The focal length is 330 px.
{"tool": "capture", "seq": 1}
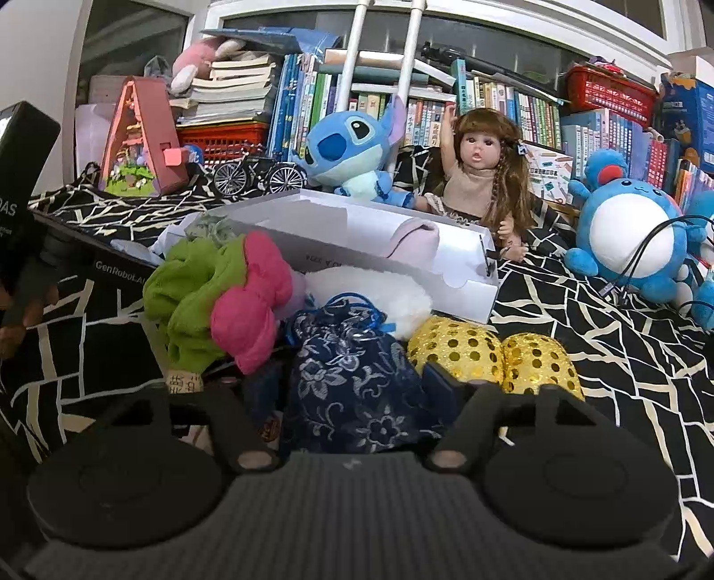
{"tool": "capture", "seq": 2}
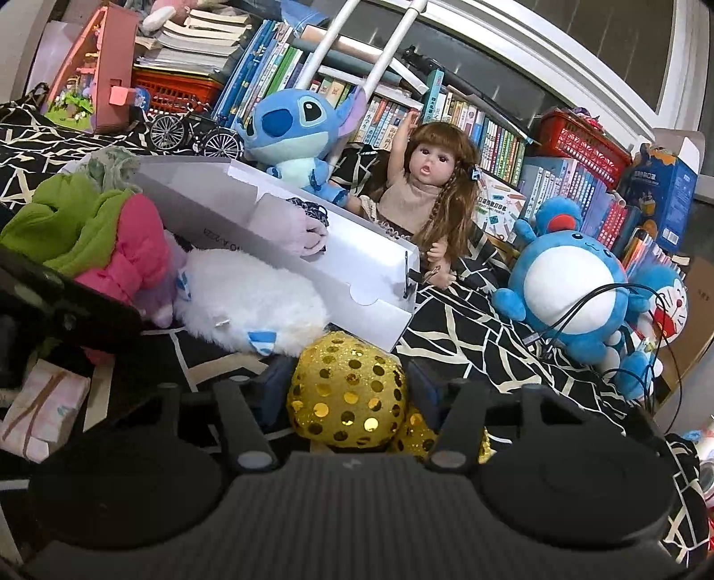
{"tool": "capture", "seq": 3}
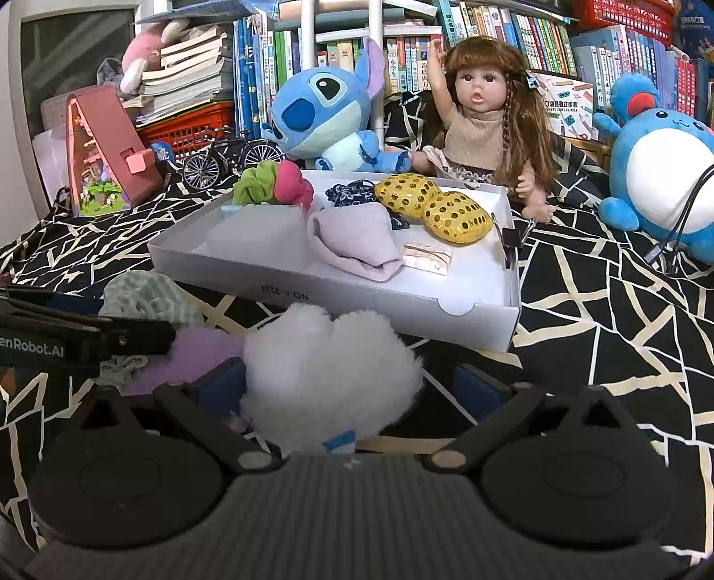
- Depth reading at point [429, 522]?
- In this image, the depth of point [429, 522] is roughly 4 cm.
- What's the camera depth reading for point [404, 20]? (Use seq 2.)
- Seen from the camera, point [404, 20] lies at a depth of 45 cm.
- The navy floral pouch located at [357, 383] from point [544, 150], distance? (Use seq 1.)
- The direct distance between the navy floral pouch located at [357, 383] and point [544, 150] works out to 60 cm.
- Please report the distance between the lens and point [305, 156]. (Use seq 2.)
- Judging by eye, point [305, 156] is 45 cm from the camera.
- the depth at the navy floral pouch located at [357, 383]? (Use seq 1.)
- From where the picture was taken, the navy floral pouch located at [357, 383] is about 12 cm away.
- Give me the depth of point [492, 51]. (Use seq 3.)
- The distance from the camera to point [492, 51] is 29 cm.
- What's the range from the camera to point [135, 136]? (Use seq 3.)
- Point [135, 136] has a depth from the camera of 49 cm.
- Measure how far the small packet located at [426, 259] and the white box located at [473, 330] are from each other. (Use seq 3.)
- A string stretched from the small packet located at [426, 259] to the white box located at [473, 330] would measure 9 cm.
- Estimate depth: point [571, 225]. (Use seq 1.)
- The depth of point [571, 225] is 52 cm.
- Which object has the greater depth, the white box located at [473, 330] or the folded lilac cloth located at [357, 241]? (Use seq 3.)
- When the white box located at [473, 330] and the folded lilac cloth located at [357, 241] are compared by camera distance, the farther is the folded lilac cloth.
